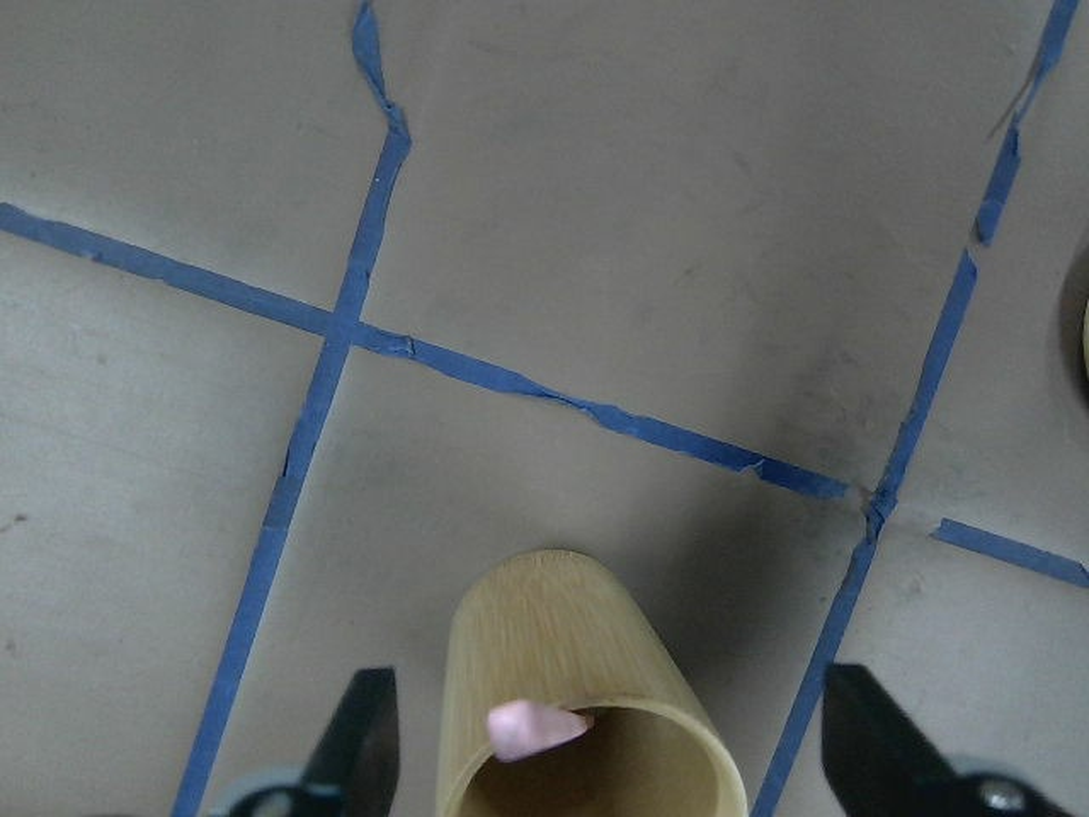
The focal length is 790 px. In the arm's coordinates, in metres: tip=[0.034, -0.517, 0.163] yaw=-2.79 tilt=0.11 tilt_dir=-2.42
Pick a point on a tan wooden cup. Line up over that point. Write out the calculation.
Tan wooden cup: at (547, 630)
Spot straight below the gripper: (539, 530)
Error right in the picture ≈ -0.005 m
Error up in the picture ≈ -0.014 m
Picture right, in the arm's axes = (cos(yaw), sin(yaw)) = (cos(-2.79), sin(-2.79)) = (-0.939, -0.344)
Picture up, in the arm's axes = (-sin(yaw), cos(yaw)) = (0.344, -0.939)
Move = error right × picture right + error up × picture up = -0.005 × (-0.939, -0.344) + (-0.014) × (0.344, -0.939) = (0.000, 0.015) m
Target = tip + move = (0.034, -0.517) + (0.000, 0.015) = (0.034, -0.502) m
Distance to move = √(0.000² + 0.015²) = 0.015 m
Lined up to begin with (within 0.02 m)? 0.015 < 0.02, so yes
